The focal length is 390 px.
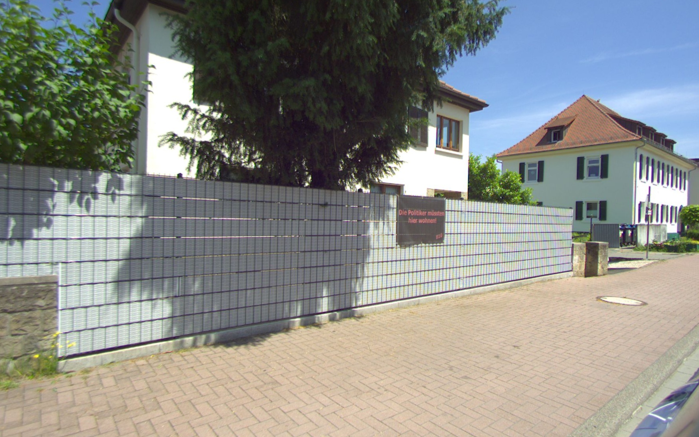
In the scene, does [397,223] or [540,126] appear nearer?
[397,223]

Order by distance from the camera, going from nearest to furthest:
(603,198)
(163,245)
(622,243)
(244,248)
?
(163,245) < (244,248) < (622,243) < (603,198)

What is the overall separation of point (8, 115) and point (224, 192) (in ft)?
6.31

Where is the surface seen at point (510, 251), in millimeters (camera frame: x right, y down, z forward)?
(3432, 677, 8382)

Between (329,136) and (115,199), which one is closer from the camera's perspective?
(115,199)

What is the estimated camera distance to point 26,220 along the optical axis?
3282mm

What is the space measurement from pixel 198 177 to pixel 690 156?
56.7 m

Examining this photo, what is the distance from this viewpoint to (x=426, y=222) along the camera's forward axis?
259 inches

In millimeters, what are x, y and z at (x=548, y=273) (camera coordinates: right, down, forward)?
(4868, 1305, 9616)

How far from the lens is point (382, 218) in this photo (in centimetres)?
594

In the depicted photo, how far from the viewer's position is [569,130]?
35143mm

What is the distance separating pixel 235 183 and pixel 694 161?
50.9 m

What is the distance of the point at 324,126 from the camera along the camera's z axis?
4568mm

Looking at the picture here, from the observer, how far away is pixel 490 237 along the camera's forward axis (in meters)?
7.88

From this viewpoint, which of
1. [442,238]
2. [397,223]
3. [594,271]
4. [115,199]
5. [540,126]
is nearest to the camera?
[115,199]

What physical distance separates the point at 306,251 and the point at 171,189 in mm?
1810

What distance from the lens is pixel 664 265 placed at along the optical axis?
45.7 ft

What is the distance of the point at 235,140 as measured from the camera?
14.1ft

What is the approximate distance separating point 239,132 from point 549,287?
7.08 metres

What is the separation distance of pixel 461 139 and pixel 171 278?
1399 centimetres

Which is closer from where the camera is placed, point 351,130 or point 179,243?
point 179,243

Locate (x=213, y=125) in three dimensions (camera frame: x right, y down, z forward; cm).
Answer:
(-142, -94, 408)

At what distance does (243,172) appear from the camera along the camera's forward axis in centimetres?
458
